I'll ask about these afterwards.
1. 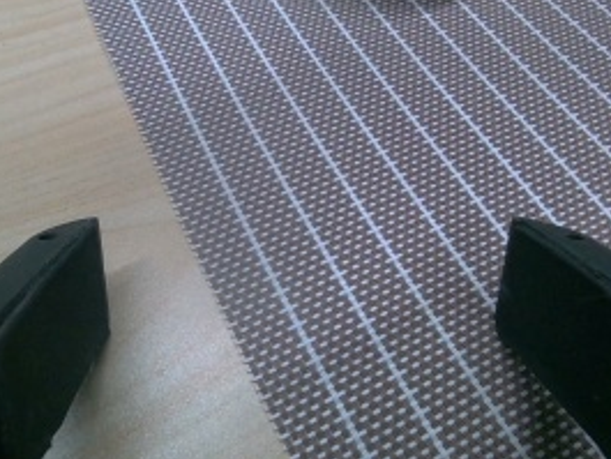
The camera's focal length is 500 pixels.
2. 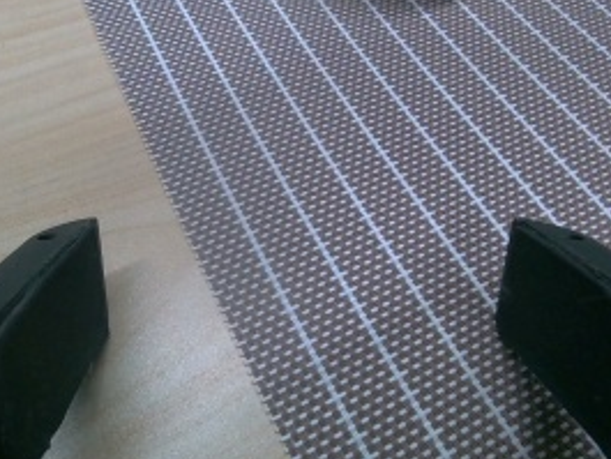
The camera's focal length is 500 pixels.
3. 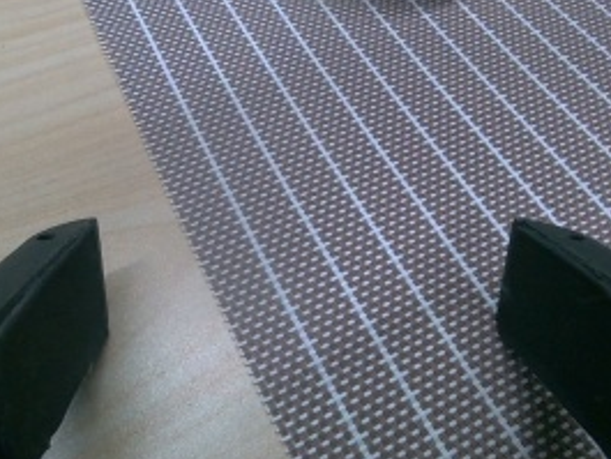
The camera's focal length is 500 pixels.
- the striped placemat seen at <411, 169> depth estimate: 123 millimetres
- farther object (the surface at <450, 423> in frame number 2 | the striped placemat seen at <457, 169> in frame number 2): The striped placemat seen at <457, 169> in frame number 2
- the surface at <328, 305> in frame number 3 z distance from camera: 105 millimetres
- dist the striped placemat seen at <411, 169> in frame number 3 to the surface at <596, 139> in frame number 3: 49 millimetres
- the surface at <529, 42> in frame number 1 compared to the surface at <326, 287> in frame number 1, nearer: The surface at <326, 287> in frame number 1
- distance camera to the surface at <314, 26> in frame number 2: 143 millimetres
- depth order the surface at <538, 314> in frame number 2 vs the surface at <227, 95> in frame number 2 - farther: The surface at <227, 95> in frame number 2
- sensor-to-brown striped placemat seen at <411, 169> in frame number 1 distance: 123 millimetres
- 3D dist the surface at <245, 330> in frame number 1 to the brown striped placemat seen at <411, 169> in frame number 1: 56 millimetres
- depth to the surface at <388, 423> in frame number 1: 96 millimetres
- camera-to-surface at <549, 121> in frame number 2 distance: 134 millimetres
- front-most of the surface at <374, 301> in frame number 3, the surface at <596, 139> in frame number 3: The surface at <374, 301> in frame number 3
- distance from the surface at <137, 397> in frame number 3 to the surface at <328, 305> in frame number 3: 42 millimetres
